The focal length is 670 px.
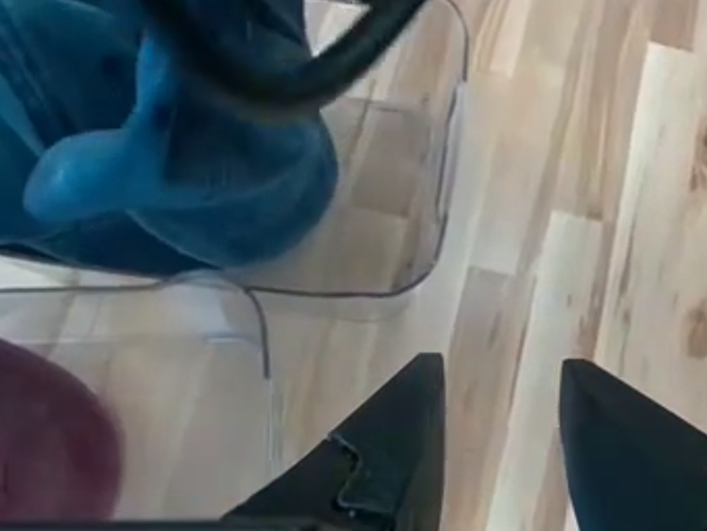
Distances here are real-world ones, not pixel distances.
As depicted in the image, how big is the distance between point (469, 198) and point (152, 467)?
0.248 m

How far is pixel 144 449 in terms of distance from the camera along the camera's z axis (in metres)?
0.400

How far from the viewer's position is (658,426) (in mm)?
76

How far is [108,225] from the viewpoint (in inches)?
11.81

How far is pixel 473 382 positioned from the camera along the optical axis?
1.311ft

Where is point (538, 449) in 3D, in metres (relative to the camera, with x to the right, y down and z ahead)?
(0.110, 0.109, 0.387)

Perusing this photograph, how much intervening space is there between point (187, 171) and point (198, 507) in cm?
20.8

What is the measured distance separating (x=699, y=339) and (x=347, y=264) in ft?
0.749

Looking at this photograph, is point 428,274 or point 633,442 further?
point 428,274

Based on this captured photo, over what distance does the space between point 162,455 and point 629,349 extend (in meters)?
0.284

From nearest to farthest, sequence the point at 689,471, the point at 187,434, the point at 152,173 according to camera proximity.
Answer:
the point at 689,471 < the point at 152,173 < the point at 187,434

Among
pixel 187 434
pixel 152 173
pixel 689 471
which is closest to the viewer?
pixel 689 471

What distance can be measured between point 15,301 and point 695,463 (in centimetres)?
42.9

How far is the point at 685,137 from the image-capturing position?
437 mm

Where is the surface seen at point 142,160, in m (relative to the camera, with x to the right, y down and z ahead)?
(-0.073, -0.037, 0.249)

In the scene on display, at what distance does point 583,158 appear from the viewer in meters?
0.436

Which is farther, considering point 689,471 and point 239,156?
point 239,156

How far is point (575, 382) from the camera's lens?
0.314 feet

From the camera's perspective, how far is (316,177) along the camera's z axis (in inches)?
15.06

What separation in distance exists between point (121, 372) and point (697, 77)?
0.428 m

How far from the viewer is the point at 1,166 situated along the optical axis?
266 mm

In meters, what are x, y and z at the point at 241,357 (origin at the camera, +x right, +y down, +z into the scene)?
(-0.064, 0.055, 0.412)

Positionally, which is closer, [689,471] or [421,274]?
[689,471]
